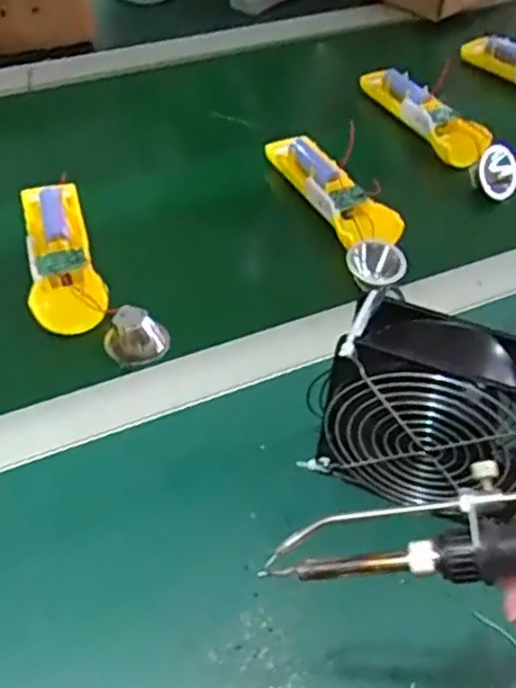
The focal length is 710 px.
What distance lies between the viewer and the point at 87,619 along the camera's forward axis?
0.371 metres

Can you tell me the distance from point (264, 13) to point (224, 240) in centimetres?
39.1

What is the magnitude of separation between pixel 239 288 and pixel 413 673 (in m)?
0.934

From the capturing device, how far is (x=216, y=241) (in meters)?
1.210

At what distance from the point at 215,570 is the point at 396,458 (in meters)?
0.121

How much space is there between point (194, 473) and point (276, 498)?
5.3 centimetres

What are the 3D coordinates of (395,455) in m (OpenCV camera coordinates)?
(0.078, 0.063, 0.392)

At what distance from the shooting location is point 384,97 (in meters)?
0.724

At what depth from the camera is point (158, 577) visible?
1.265 feet

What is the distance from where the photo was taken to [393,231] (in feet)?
1.872

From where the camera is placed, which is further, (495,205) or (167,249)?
(167,249)

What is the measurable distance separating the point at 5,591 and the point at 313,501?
0.183 m

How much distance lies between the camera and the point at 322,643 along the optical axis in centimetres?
36.1

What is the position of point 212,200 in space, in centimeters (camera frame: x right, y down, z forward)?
(-7.3, -22.8, 117.1)

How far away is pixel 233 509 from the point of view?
41.8cm

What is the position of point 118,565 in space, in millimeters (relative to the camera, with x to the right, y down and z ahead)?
(-79, 125, 390)

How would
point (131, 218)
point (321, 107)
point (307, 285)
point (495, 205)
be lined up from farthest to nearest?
1. point (131, 218)
2. point (307, 285)
3. point (321, 107)
4. point (495, 205)

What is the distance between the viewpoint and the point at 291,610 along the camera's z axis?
0.373m

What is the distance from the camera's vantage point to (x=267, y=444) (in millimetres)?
449

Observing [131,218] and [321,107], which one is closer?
[321,107]

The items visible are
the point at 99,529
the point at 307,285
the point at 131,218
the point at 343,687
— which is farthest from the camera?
the point at 131,218

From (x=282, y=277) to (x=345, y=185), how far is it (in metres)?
0.550

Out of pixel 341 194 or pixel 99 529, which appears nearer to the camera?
pixel 99 529
